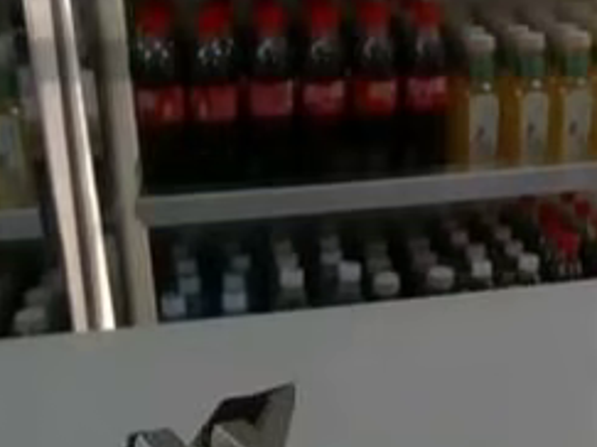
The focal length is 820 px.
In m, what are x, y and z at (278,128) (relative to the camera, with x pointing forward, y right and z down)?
(1.111, -0.022, -0.126)

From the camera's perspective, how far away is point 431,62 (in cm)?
109.3

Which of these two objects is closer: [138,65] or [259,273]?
[138,65]

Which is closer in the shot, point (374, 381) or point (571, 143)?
point (374, 381)

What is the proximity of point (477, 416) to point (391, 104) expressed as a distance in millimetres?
707

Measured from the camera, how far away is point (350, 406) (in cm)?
48.2

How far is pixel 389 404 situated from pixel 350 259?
806 mm

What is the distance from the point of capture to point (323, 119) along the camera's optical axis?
1110 millimetres

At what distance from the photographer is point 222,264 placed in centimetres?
128.2

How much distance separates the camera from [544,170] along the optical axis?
1.130 metres

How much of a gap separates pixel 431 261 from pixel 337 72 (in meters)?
0.323

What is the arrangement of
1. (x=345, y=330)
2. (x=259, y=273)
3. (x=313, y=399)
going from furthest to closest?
(x=259, y=273), (x=345, y=330), (x=313, y=399)

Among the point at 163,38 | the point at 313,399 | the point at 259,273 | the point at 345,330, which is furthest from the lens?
the point at 259,273

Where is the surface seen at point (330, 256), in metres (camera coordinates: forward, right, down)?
(1.217, 0.051, 0.049)

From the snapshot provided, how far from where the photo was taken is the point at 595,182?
1149 millimetres

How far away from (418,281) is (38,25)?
608mm

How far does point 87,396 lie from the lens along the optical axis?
51.7 cm

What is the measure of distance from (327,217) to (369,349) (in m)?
0.816

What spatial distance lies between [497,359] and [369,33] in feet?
2.175

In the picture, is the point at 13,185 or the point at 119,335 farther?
the point at 13,185

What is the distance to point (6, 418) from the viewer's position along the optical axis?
0.501 metres

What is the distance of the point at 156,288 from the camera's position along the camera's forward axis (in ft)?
4.045

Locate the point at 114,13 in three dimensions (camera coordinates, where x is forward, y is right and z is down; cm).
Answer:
(105.4, -22.0, -25.8)
